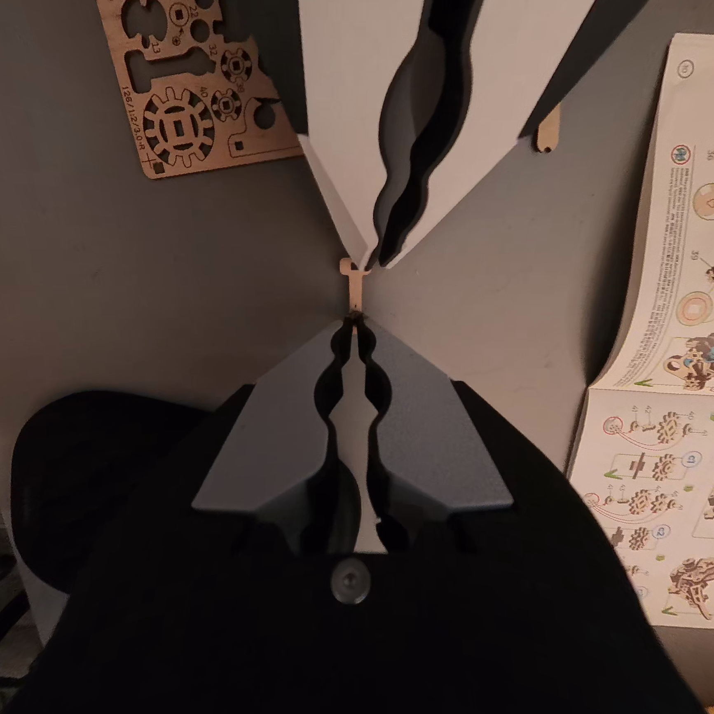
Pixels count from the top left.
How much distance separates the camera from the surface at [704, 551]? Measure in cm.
about 19.7 cm
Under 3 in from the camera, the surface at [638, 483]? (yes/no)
no
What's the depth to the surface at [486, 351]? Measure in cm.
about 16.9 cm
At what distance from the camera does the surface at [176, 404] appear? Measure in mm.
about 177 mm
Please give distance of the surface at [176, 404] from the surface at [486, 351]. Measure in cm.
about 16.5 cm
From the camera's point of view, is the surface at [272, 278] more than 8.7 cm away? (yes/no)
yes
